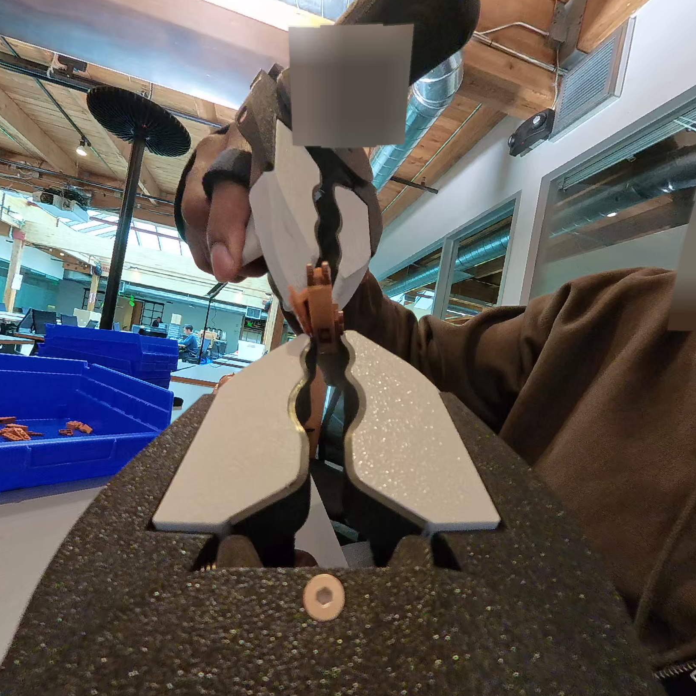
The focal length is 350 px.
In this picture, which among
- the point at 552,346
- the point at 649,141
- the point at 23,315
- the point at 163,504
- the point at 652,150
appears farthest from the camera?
the point at 23,315

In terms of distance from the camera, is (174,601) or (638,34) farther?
(638,34)

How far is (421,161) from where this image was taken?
13.234 feet

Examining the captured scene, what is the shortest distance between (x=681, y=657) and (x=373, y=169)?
322.9cm

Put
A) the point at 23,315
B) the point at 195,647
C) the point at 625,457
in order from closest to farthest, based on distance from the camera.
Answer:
the point at 195,647 → the point at 625,457 → the point at 23,315

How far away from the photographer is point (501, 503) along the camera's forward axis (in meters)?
0.067

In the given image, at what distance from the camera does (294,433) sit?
8.1cm

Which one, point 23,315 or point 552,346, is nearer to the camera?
point 552,346

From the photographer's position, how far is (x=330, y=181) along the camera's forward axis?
198mm

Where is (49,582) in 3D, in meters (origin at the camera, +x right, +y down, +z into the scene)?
(-0.048, 0.037, 0.051)

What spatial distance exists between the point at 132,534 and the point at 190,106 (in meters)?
4.549

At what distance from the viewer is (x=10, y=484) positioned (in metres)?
0.302

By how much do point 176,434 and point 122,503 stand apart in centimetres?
1.9

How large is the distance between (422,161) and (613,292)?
4266mm

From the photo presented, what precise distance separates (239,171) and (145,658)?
0.173m

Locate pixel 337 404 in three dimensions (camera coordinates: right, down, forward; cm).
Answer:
(-6.3, 30.6, 181.7)

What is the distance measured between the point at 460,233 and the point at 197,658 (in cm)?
357.4

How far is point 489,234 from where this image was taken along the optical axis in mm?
3570

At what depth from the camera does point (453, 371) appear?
40.4cm

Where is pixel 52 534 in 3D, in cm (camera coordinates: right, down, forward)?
(-24.2, 15.2, 26.0)

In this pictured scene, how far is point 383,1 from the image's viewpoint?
0.165m

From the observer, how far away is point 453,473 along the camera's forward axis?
0.073 metres

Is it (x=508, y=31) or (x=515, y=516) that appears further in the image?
(x=508, y=31)
